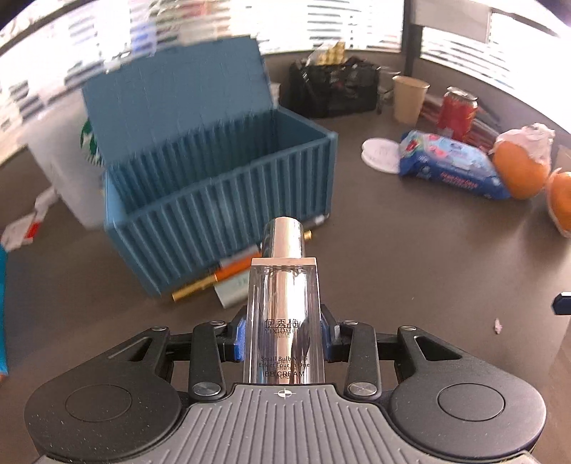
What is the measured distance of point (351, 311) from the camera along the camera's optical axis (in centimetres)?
22.0

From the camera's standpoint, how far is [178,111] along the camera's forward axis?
0.243 meters

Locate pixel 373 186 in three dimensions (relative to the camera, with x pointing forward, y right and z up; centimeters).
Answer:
(33.5, 11.5, 8.0)

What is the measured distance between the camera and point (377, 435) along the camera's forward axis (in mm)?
45

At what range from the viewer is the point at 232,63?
0.248 metres

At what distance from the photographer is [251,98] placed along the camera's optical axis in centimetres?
27.5

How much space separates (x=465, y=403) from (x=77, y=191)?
1.273 feet

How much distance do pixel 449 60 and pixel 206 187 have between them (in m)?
0.741

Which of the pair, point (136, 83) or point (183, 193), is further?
point (136, 83)

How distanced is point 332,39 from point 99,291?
66.0 cm

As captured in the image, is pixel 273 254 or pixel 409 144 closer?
pixel 273 254

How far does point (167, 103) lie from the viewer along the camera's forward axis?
233mm

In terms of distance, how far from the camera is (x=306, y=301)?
12.3 centimetres

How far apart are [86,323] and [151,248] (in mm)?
126

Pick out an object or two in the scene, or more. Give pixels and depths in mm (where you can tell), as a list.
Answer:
- paper cup [409, 97]: 441 mm
- white cup [67, 157]: 218 mm
- black mesh organizer [331, 89]
- clear BB cream bottle [283, 303]
- open blue container box [228, 199]: 213 mm
- red can [456, 112]: 350 mm

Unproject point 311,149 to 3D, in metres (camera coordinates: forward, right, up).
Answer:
(0.227, 0.022, 0.088)

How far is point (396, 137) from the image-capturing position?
0.439 meters

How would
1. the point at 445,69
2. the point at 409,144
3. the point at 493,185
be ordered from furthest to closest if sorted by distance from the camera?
the point at 445,69, the point at 409,144, the point at 493,185
